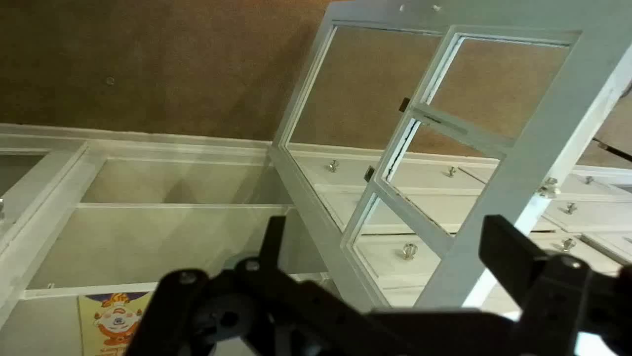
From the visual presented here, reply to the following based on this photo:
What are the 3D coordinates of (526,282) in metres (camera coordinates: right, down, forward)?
(0.073, 0.036, 0.128)

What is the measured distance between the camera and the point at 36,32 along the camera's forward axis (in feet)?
2.93

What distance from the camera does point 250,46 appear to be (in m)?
1.03

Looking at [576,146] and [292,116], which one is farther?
[292,116]

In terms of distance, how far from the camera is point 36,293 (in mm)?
532

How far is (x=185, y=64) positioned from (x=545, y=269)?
1059 millimetres

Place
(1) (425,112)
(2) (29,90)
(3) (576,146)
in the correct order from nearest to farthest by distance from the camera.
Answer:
(3) (576,146) < (1) (425,112) < (2) (29,90)

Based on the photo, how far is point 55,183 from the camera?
0.78 metres

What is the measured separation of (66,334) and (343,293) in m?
0.44

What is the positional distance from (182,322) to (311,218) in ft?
2.04

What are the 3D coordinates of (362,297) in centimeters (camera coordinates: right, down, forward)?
(6.2, 16.8, 51.7)

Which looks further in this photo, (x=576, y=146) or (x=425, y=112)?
(x=425, y=112)

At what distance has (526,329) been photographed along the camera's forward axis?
80 mm

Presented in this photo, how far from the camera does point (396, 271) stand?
22.50 inches

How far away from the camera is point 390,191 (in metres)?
0.55

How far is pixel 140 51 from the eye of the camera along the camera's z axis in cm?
97.1

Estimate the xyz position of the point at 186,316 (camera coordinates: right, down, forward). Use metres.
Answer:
(-0.034, 0.035, 0.093)

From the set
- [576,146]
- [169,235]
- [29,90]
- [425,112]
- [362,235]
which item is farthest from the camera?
[29,90]

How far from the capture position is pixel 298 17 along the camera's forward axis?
3.391ft

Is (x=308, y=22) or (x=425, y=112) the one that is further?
(x=308, y=22)

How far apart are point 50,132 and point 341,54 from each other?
2.690 ft

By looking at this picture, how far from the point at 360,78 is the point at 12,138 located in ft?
3.08

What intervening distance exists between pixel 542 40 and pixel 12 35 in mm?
1119
